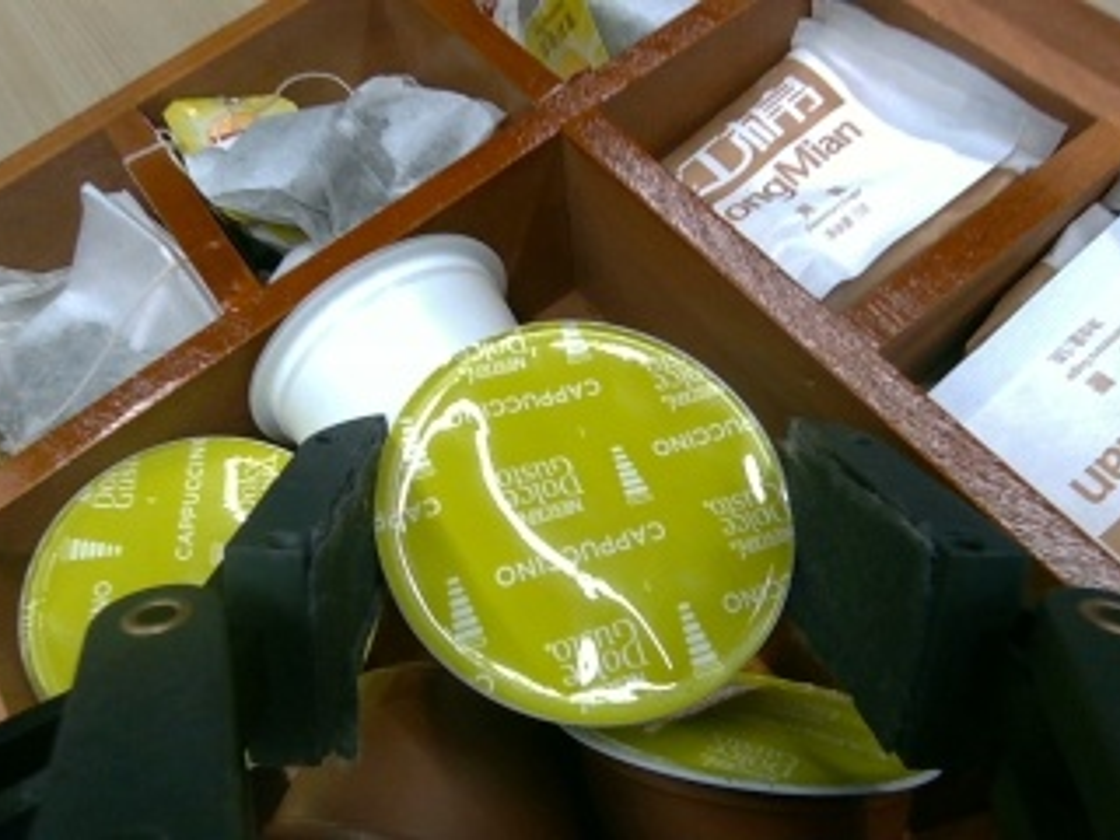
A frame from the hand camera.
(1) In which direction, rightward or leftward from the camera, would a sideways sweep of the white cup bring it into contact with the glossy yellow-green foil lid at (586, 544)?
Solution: rightward
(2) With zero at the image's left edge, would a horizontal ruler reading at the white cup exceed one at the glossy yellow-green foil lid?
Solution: no
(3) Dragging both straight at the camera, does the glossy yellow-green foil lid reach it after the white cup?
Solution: no
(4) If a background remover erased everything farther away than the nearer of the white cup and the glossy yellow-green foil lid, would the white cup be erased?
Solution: yes
